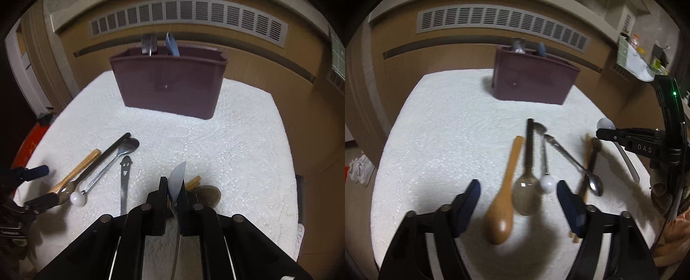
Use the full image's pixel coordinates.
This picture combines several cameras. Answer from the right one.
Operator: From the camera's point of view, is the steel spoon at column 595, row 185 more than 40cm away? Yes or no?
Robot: no
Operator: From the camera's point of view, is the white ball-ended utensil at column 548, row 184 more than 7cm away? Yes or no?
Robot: yes
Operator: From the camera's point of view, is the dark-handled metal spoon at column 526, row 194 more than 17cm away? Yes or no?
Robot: no
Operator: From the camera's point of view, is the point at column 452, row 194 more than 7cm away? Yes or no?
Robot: yes
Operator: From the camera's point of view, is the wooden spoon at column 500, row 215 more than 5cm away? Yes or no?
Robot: yes
